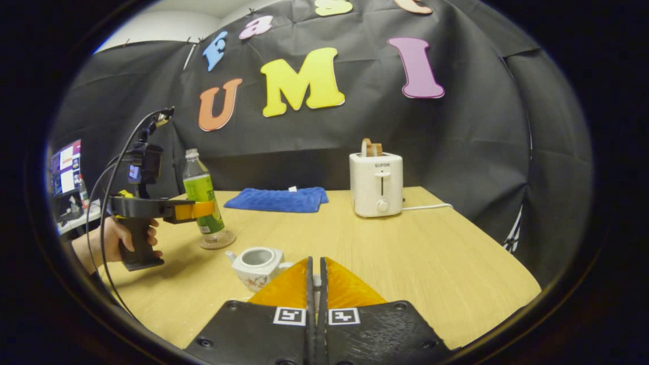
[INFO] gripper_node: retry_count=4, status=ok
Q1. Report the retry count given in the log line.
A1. The retry count is 4.

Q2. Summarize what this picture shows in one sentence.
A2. A gripper points at a small white teapot-like vessel on a wooden table, with a bottle, a blue cloth and a toaster nearby, while a hand holds another device at the left in front of black sheeting with colorful letters.

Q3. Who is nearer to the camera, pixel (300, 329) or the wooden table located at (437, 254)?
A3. Pixel (300, 329)

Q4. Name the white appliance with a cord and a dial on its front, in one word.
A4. Toaster

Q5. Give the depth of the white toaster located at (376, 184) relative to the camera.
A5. Approximately 17.2 inches

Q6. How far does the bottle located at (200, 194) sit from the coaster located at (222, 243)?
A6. Approximately 5.0 inches

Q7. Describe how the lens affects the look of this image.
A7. The image has a strong fisheye distortion with a dark circular border around the view.

